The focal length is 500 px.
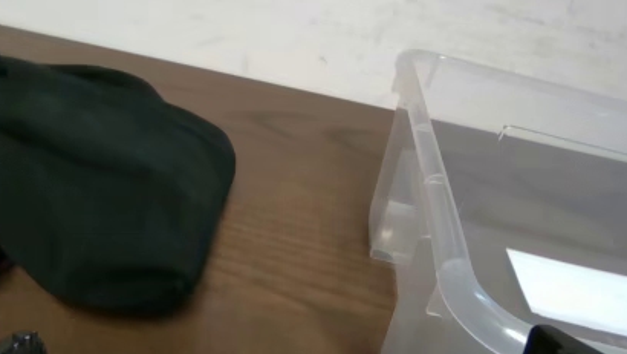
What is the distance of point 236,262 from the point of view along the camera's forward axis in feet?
1.112

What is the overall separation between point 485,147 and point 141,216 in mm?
270

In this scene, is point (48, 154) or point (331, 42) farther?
point (331, 42)

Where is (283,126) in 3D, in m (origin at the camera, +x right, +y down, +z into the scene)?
(-0.032, -0.053, 0.521)

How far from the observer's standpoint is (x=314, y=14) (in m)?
0.557

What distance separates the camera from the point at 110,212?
0.247m

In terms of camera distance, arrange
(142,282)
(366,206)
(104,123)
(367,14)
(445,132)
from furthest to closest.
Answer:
(367,14), (366,206), (445,132), (104,123), (142,282)

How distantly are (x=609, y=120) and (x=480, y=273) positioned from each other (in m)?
0.147

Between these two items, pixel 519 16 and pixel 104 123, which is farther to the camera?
pixel 519 16

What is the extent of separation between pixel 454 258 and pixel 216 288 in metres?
0.184

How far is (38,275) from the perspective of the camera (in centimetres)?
22.6

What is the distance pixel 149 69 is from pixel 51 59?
0.105 m

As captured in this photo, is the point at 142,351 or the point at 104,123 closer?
the point at 142,351

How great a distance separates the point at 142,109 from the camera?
360mm

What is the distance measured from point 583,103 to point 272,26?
0.329 metres

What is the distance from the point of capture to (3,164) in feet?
0.773

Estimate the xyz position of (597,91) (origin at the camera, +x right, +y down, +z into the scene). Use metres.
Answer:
(0.331, -0.100, 0.606)

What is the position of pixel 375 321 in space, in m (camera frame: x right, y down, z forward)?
(0.040, 0.094, 0.328)

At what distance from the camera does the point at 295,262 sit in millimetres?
354

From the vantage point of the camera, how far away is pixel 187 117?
39.6cm

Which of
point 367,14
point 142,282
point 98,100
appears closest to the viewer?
point 142,282

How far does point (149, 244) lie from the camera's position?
0.247 m

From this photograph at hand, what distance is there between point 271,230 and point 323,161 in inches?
4.85
